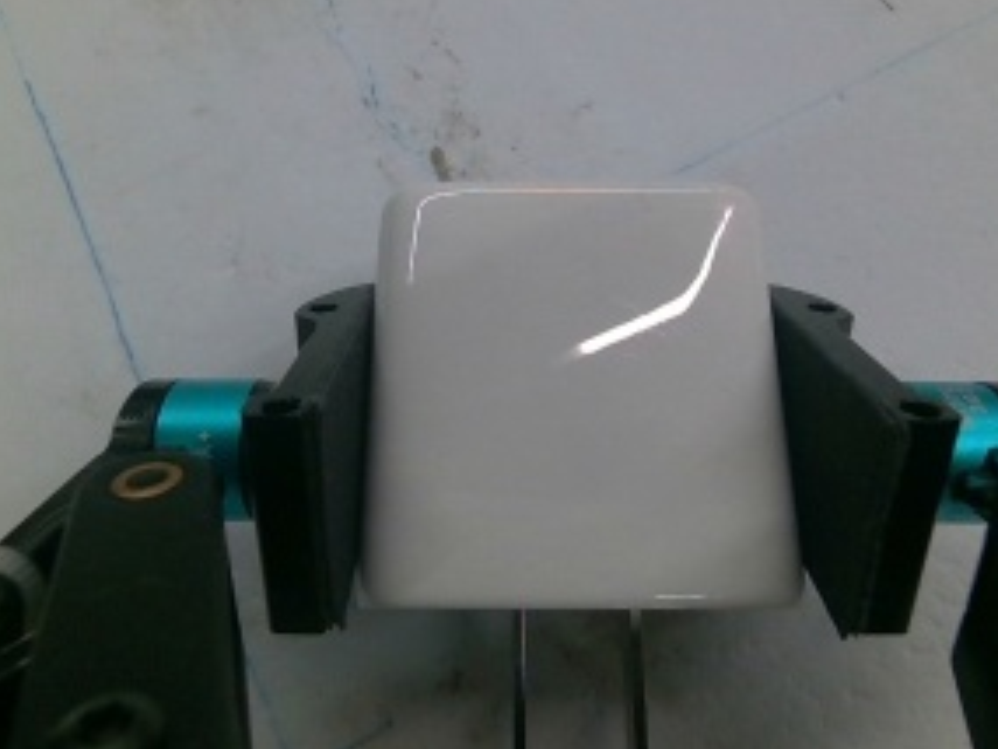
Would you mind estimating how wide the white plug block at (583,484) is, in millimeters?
Around 40 mm, I'd say.
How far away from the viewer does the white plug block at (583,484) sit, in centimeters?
Approximately 7.2 cm.
